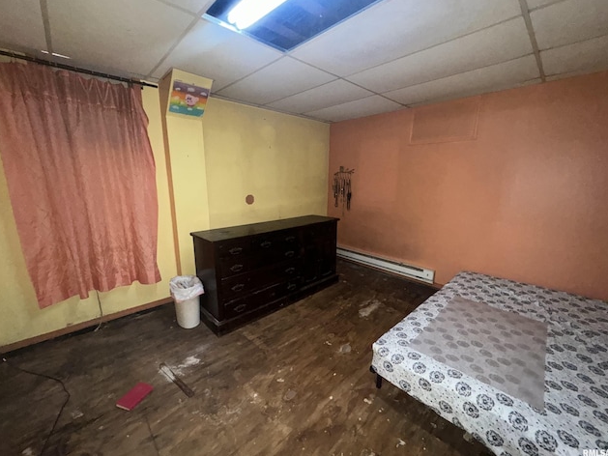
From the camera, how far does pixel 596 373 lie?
128 cm

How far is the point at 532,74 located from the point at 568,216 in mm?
1334

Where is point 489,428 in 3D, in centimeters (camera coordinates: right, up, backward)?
(89, -96, -112)

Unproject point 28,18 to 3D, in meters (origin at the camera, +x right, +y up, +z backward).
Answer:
(-1.52, 1.16, -1.29)

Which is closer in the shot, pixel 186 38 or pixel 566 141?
pixel 186 38

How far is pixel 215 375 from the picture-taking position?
5.78 feet

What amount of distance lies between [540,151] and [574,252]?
3.32ft

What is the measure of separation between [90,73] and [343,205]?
11.2 feet

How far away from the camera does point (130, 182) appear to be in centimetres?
218

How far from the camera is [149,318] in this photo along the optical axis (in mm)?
2437

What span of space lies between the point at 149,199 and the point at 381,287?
2.92 meters

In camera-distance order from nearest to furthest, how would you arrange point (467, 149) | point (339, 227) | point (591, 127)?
point (591, 127)
point (467, 149)
point (339, 227)

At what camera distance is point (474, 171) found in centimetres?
267

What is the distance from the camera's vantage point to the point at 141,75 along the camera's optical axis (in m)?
2.10

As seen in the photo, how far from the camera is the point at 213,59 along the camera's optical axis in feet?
5.83

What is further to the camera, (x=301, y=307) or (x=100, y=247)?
(x=301, y=307)

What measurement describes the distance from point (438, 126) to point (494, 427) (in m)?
2.92

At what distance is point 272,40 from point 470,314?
2.49 metres

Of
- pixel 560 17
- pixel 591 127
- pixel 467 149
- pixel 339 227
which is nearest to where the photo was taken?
pixel 560 17

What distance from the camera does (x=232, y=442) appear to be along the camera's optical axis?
131cm

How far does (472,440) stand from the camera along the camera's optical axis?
1.35 meters

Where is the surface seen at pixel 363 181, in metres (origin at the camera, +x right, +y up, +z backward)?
(0.96, 0.75, -3.73)

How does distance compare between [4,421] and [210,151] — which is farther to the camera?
[210,151]
